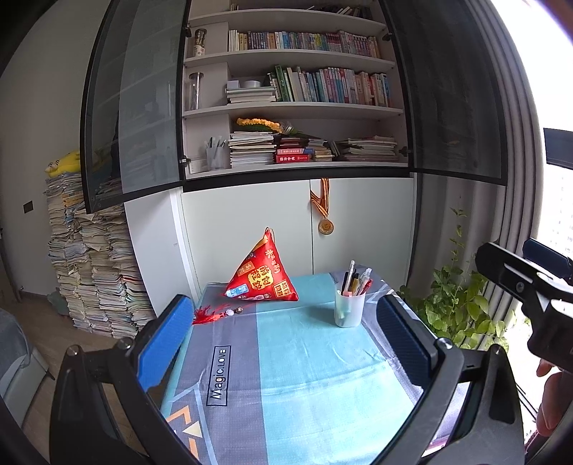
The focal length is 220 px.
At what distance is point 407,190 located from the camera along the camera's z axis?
913mm

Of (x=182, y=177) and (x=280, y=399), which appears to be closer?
(x=280, y=399)

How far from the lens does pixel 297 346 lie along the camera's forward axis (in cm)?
43.2

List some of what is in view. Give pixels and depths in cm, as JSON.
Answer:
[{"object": "red pouch", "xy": [265, 275], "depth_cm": 56.3}]

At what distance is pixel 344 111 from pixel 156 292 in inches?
47.09

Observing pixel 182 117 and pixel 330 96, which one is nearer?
pixel 182 117

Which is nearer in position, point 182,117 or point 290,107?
point 182,117

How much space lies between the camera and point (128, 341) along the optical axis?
0.206ft

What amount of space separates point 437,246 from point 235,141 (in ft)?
3.36

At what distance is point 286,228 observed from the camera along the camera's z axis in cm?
89.2

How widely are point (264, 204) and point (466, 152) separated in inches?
32.65

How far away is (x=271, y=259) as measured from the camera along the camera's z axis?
0.58m

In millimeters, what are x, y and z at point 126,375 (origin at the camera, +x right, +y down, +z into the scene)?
(-54, 47, 47)

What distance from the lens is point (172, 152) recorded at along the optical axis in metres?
0.72

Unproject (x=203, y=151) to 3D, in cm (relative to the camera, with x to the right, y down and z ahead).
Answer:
(-35.3, -34.9, 83.7)

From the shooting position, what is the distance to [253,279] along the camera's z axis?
0.55 m

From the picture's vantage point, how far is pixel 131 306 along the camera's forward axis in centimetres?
93.0

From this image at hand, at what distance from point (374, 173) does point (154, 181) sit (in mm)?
901
